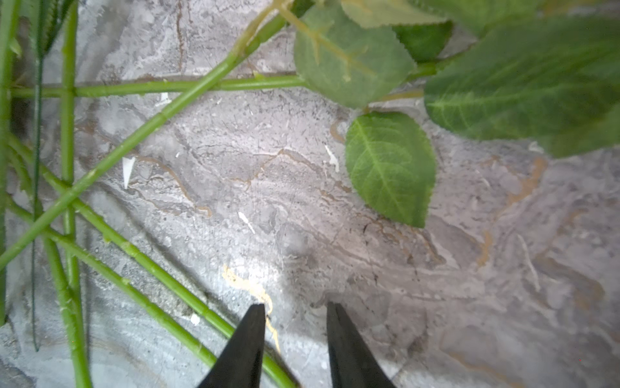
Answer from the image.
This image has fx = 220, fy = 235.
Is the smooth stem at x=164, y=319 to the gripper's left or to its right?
Left for the smooth stem at x=164, y=319.
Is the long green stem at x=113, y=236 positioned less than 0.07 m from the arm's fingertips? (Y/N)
N.
